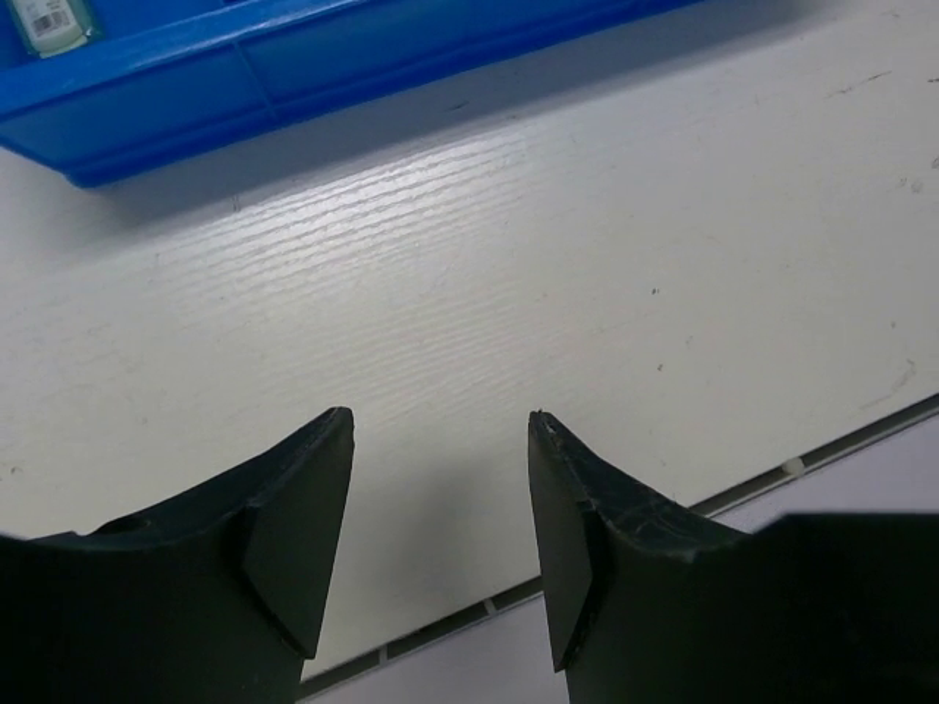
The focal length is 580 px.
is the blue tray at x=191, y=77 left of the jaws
yes

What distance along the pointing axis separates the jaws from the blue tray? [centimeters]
10 cm

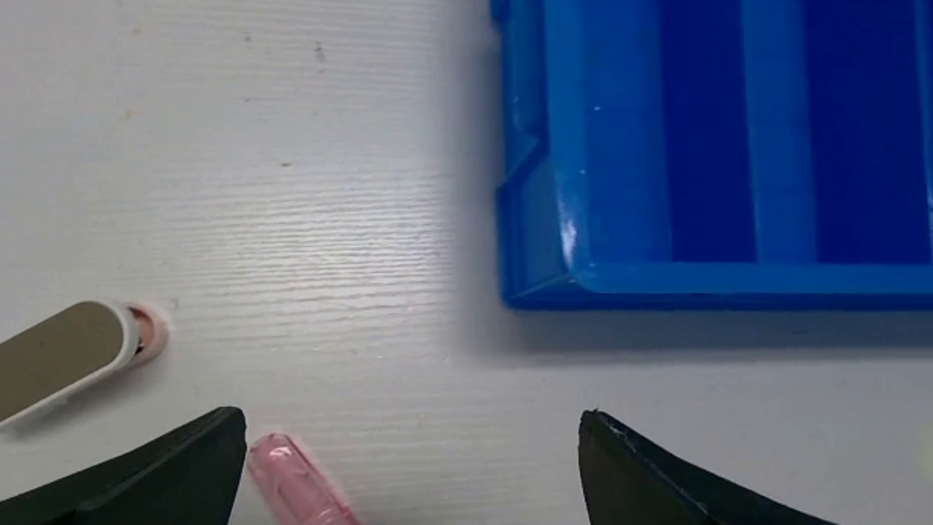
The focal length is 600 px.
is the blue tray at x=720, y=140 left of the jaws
no

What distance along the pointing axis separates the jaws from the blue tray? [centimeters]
15 cm

